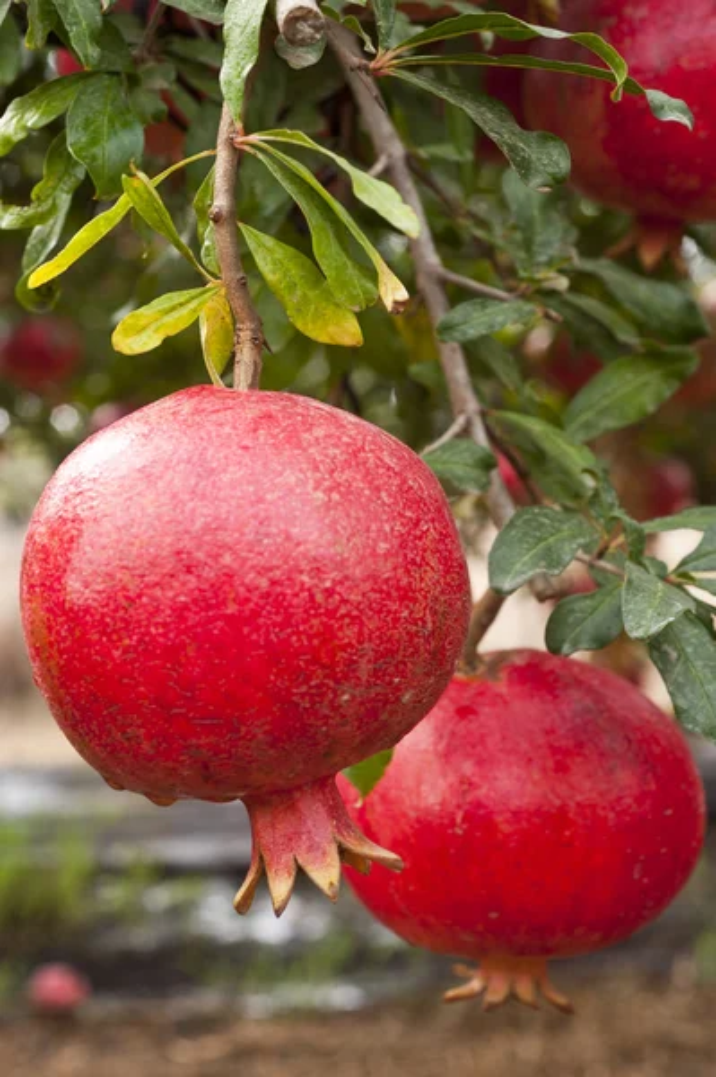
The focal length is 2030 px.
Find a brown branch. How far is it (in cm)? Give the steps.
Pixel: (234, 266)
Edges: (223, 108), (248, 388)
Span in pixels = √((248 - 223)² + (388 - 108)²) = 281 px
Actual span ≈ 6.2 cm
Distance from the camera = focal length × actual span / span in pixels = 2030 × 6.2 / 281 = 44.8 cm
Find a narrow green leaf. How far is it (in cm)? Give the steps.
Pixel: (505, 133)
Edges: (395, 70), (566, 176)
Span in pixels = √((566 - 395)² + (176 - 70)²) = 201 px
Actual span ≈ 4.9 cm
Distance from the camera = focal length × actual span / span in pixels = 2030 × 4.9 / 201 = 49.5 cm
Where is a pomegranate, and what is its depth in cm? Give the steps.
Pixel: (244, 612)
Edges: (176, 394), (334, 896)
Span in pixels = √((334 - 176)² + (896 - 394)²) = 526 px
Actual span ≈ 11.0 cm
Distance from the camera = focal length × actual span / span in pixels = 2030 × 11.0 / 526 = 42.5 cm
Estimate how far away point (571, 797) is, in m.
0.537
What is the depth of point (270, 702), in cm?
41.6
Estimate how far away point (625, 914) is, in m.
0.554
